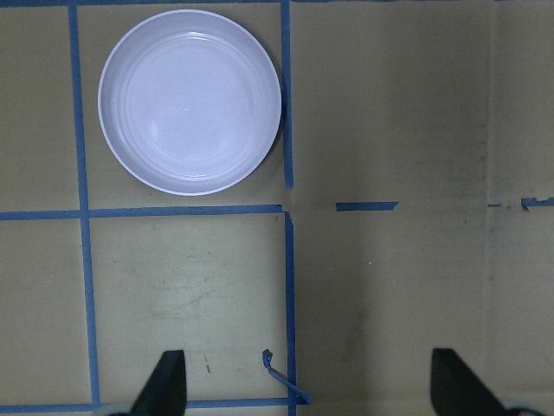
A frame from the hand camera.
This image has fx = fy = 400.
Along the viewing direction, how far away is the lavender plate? 46 centimeters
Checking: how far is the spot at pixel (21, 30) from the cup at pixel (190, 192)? I can't spot any cup.
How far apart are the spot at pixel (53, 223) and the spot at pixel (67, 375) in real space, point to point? 19 centimeters
